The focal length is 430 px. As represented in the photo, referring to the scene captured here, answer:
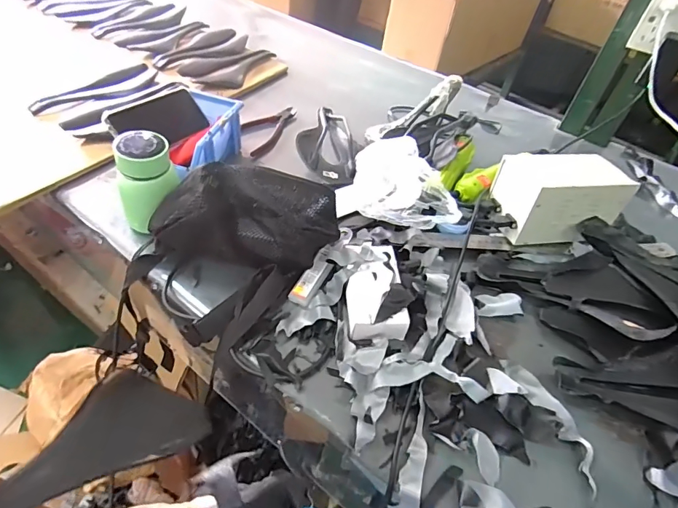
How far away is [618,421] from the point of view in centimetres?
47.5

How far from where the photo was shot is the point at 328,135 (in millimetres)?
787

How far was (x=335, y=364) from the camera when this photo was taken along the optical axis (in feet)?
1.546

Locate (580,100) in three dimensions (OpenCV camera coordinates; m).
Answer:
(0.455, -0.291, 0.842)

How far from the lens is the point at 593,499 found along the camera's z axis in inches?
16.26

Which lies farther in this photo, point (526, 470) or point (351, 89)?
point (351, 89)

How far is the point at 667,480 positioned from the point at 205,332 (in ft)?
1.582

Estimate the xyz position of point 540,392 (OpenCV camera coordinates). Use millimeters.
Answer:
(215, 149, 476)

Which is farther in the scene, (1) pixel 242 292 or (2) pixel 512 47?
(2) pixel 512 47

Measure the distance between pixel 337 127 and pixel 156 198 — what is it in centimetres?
37.3

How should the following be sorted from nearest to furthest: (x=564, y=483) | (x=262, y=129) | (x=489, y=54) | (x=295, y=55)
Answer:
(x=564, y=483) < (x=262, y=129) < (x=295, y=55) < (x=489, y=54)

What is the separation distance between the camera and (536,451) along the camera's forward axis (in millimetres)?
435

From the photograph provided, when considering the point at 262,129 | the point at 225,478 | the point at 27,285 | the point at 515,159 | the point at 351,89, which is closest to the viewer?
the point at 225,478

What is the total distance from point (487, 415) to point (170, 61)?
0.894 metres

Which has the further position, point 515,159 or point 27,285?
point 27,285

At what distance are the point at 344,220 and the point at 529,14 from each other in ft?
7.467

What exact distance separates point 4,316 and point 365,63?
4.856ft

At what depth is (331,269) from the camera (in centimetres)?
54.2

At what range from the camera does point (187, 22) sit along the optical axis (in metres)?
1.047

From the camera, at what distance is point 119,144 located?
0.502 metres

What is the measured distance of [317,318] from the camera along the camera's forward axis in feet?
1.631

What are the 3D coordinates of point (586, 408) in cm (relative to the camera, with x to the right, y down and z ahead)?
(26.9, 16.9, 48.7)

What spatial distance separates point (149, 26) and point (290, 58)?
0.360 metres
